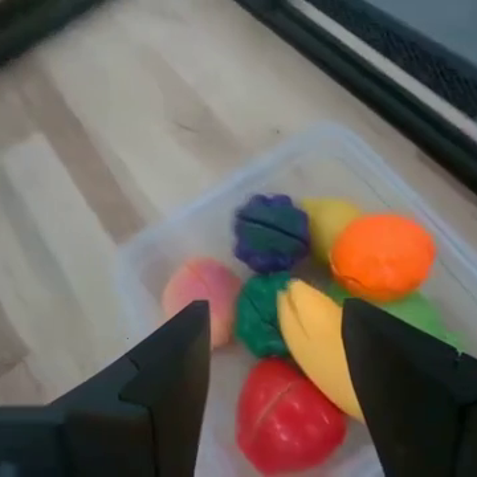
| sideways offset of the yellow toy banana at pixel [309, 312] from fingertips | Right: 25 millimeters |
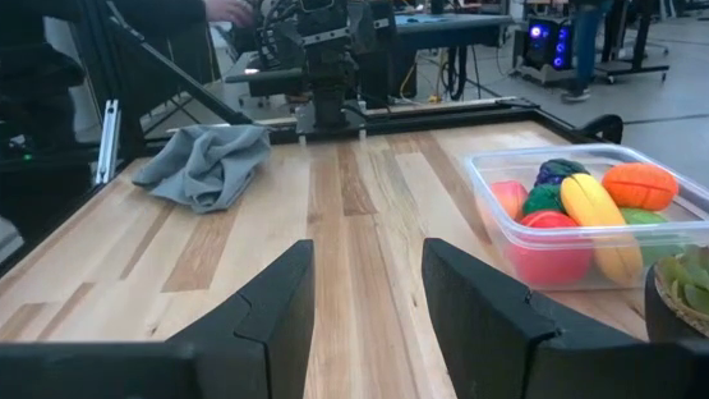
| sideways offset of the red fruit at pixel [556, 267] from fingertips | Right: 162 millimeters |
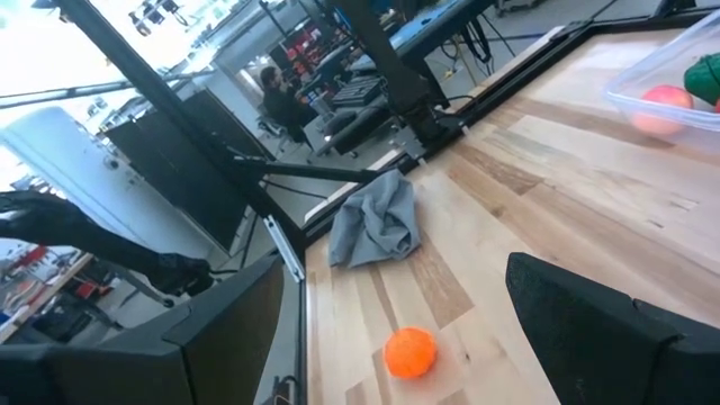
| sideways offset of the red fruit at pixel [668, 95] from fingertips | Right: 317 millimeters |
